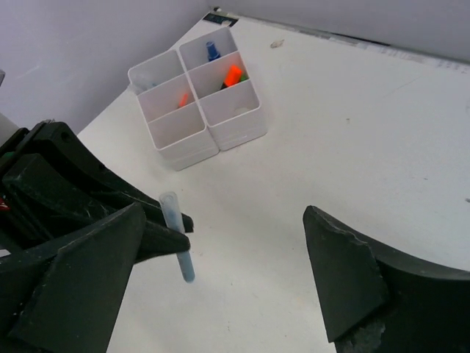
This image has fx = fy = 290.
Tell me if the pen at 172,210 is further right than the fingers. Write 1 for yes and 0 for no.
0
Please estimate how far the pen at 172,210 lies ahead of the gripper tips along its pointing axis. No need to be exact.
Close to 3 cm.
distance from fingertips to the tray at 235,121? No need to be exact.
The gap is 34 cm.
